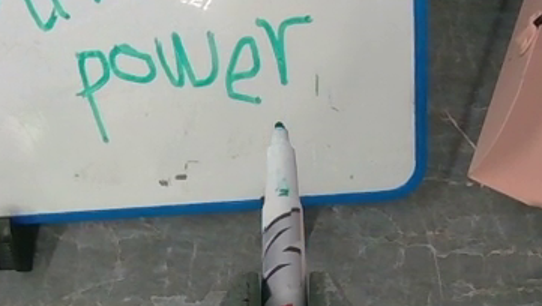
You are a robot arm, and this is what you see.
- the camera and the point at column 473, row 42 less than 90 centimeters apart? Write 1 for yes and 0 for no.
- 1
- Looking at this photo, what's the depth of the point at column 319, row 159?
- 34.2 centimeters
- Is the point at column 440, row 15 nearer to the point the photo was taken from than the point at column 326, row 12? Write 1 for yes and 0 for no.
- 0
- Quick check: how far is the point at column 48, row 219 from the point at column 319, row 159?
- 15.7 centimeters
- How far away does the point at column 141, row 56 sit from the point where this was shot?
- 32.9 centimeters
